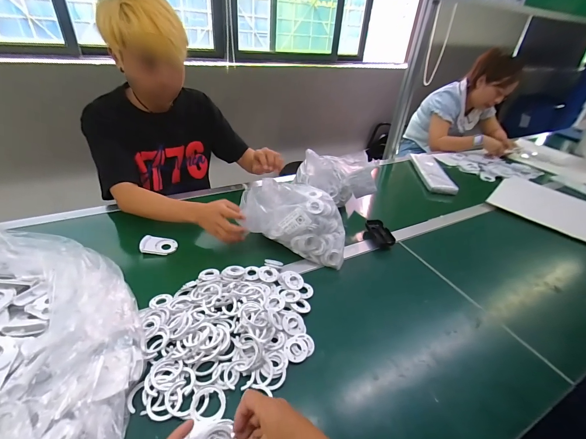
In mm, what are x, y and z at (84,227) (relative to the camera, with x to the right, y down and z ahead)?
(-753, 28, 1060)

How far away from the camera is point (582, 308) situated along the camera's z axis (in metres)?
0.72

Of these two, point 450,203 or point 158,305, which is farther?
point 450,203

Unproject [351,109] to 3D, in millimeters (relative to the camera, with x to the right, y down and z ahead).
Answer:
(469, -889, 2382)

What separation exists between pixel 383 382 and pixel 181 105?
0.91 m

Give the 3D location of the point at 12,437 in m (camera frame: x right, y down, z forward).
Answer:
(-0.363, 0.283, 0.381)

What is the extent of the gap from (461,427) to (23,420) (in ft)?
2.09

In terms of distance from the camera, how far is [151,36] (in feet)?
2.24

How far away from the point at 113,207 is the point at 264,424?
76.1 centimetres

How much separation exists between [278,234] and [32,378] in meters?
0.50

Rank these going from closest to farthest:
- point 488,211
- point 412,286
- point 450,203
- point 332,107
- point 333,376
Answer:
point 333,376 → point 412,286 → point 488,211 → point 450,203 → point 332,107

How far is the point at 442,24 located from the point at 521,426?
2.29 metres

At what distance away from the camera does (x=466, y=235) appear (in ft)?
3.73

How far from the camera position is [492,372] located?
21.74 inches

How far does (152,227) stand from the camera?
3.215 ft

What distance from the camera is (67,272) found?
0.55 meters

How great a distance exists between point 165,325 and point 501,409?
2.020ft

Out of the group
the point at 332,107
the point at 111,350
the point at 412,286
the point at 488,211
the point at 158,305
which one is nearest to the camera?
the point at 111,350

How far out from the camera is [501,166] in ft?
4.30

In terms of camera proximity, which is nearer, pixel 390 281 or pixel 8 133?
pixel 390 281

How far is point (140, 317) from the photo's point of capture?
0.56 m

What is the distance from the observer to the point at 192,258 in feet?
4.00

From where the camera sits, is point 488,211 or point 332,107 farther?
point 332,107
